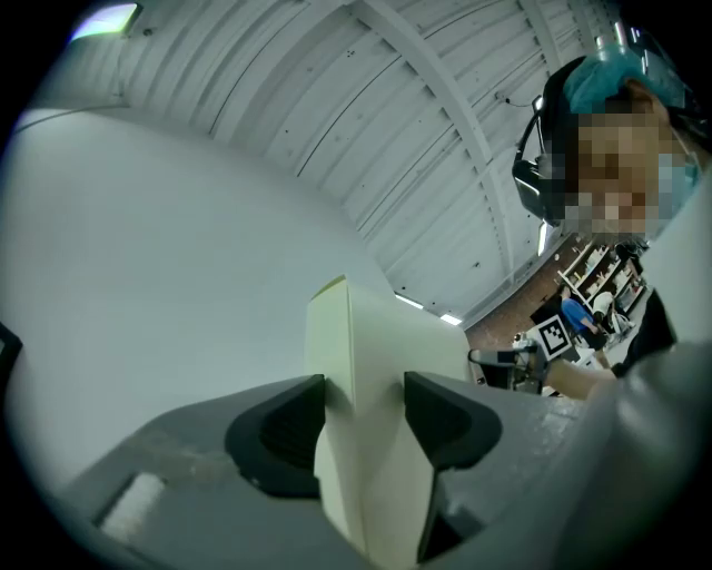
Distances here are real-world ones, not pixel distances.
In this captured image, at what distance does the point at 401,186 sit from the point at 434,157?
0.439 meters

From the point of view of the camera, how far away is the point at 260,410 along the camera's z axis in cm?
4.8

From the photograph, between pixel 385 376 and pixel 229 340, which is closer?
pixel 385 376

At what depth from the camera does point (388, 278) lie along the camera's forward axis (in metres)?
2.338

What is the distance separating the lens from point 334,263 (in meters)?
0.546

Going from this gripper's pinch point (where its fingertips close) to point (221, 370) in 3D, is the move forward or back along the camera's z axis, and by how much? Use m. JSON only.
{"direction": "forward", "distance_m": 0.047}

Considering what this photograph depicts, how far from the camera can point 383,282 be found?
28.10 inches

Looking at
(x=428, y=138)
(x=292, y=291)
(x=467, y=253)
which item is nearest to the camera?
(x=292, y=291)

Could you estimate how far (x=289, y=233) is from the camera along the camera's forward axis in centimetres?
48.5

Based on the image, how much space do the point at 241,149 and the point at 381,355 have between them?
1.446m

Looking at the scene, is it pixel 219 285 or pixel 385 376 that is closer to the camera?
pixel 385 376

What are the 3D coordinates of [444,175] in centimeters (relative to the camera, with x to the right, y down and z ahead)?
(84.6, -115.8, 141.7)

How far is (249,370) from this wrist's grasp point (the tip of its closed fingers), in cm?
17.7

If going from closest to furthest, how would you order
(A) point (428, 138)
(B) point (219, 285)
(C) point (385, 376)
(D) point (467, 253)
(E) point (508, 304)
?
1. (C) point (385, 376)
2. (B) point (219, 285)
3. (A) point (428, 138)
4. (D) point (467, 253)
5. (E) point (508, 304)

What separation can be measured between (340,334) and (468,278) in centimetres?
363.3

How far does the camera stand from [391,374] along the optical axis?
0.098 meters

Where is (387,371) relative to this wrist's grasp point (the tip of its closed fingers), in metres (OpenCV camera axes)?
(0.008, -0.002, -0.012)

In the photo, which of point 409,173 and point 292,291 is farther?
point 409,173

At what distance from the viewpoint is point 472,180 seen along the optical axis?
151.9 cm

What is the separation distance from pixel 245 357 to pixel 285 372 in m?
0.059

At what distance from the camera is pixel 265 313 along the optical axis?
0.840ft

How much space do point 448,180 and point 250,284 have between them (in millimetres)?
1998

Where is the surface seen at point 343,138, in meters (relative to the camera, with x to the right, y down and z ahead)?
(-0.137, -1.132, 1.010)

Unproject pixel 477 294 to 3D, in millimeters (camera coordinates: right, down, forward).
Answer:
(2944, 147, 3748)

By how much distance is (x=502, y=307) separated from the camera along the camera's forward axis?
12.525 feet

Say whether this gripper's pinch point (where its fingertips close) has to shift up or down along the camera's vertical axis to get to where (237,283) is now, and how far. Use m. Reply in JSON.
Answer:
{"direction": "up", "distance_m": 0.063}

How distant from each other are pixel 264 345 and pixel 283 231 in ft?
1.230
